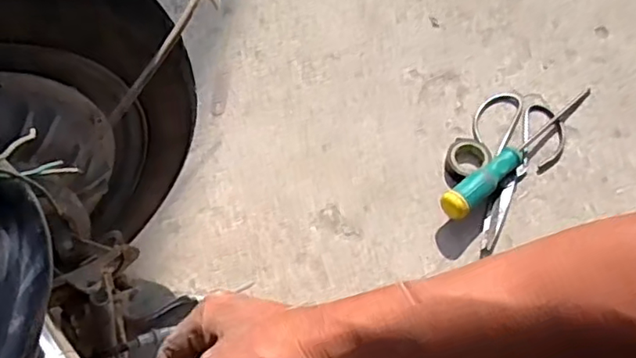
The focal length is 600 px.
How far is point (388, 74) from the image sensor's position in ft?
2.33

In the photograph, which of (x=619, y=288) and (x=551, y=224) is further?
(x=551, y=224)

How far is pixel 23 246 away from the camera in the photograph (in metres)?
0.27

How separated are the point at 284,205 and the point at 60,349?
0.32m

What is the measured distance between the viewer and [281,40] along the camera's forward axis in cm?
73.6

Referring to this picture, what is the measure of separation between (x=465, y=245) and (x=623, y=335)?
1.166 ft

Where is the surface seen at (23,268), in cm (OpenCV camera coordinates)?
(-12.9, 3.9, 27.0)

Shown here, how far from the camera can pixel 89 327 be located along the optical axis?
1.410 ft

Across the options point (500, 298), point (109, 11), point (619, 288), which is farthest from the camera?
point (109, 11)

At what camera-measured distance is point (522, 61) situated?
71.0cm

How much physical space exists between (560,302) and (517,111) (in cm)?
44.6

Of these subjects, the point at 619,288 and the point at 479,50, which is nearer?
the point at 619,288

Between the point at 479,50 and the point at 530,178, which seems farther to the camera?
the point at 479,50

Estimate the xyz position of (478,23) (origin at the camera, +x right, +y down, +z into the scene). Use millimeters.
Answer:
(197, -192, 737)

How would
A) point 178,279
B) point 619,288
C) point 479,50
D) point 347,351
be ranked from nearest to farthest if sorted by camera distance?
point 619,288, point 347,351, point 178,279, point 479,50

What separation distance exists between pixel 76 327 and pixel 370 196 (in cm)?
32.2

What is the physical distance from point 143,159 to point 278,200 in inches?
7.59

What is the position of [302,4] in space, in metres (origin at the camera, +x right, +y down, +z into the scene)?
(-0.020, -0.220, 0.760)

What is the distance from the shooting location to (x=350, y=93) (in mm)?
700

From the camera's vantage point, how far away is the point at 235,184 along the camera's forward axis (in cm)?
65.0

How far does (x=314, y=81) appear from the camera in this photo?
707mm

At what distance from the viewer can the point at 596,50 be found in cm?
70.9

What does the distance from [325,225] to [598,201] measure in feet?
0.94
